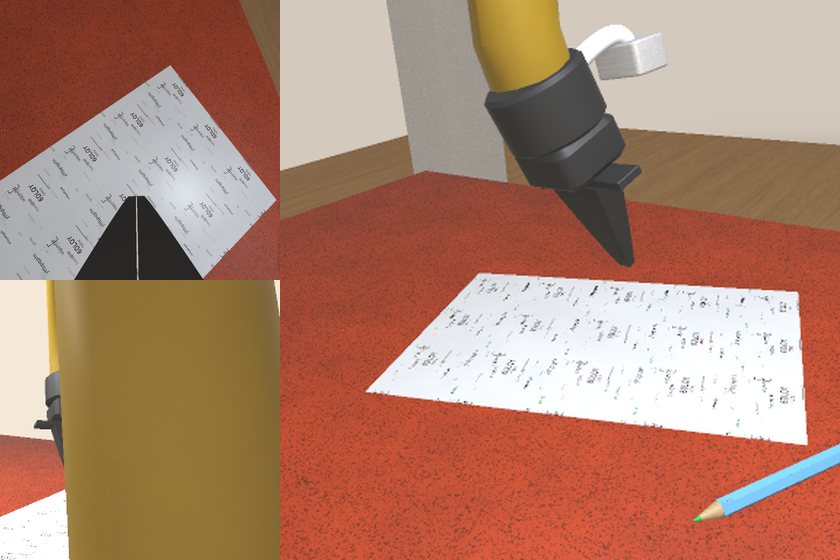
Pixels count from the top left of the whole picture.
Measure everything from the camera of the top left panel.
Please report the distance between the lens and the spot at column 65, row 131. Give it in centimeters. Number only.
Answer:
18.4
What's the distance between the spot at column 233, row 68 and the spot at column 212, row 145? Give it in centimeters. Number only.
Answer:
11.0
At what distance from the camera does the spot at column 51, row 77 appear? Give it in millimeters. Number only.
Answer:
190
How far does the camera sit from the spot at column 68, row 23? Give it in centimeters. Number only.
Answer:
20.2
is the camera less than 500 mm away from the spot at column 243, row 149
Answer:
Yes
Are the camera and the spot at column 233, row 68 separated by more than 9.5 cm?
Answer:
Yes
